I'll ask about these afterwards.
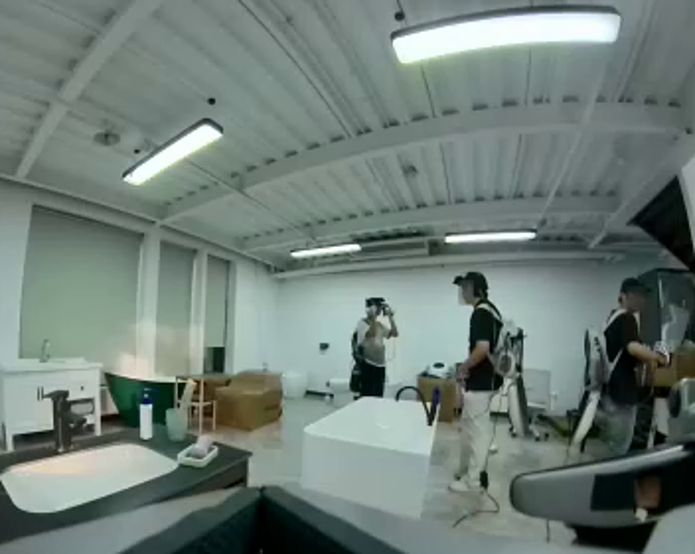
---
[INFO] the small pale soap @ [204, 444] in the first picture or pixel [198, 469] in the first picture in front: pixel [198, 469] in the first picture
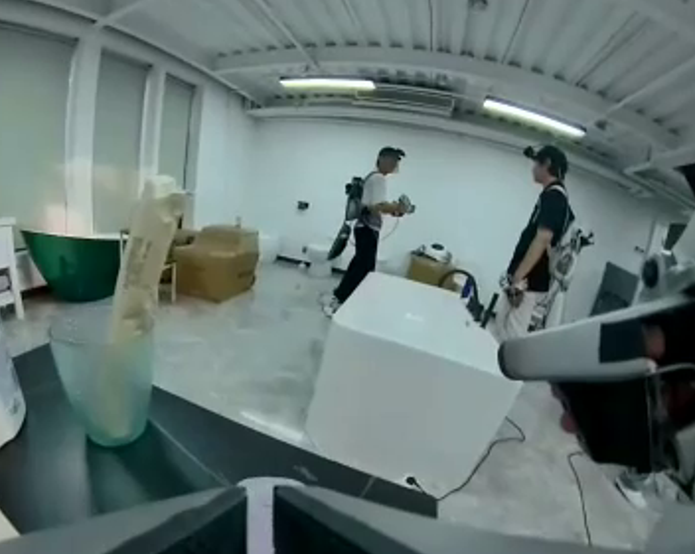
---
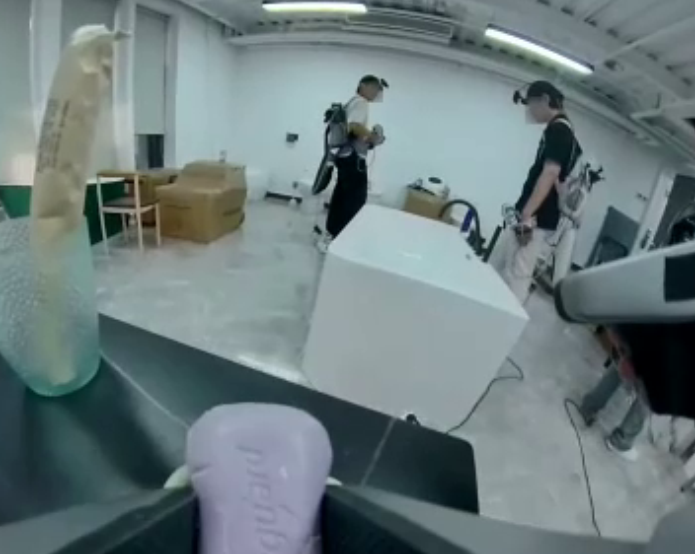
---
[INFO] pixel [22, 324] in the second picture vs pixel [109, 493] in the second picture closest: pixel [109, 493] in the second picture
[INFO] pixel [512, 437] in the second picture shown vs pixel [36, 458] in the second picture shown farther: pixel [512, 437] in the second picture shown
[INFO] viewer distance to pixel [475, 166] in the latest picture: 13.4ft
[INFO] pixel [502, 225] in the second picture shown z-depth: 14.0ft
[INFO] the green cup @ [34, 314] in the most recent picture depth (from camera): 0.3ft
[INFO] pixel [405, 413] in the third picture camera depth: 3.8ft
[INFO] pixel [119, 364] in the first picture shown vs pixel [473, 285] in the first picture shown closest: pixel [473, 285] in the first picture shown
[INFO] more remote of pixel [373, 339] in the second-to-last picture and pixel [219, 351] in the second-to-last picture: pixel [219, 351] in the second-to-last picture
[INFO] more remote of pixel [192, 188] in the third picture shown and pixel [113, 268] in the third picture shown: pixel [192, 188] in the third picture shown
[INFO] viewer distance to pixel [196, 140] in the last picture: 12.0ft
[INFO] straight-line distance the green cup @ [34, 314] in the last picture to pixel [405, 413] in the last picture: 4.1ft
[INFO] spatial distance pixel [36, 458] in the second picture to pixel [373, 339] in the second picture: 3.3ft
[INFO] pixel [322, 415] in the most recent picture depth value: 0.5ft
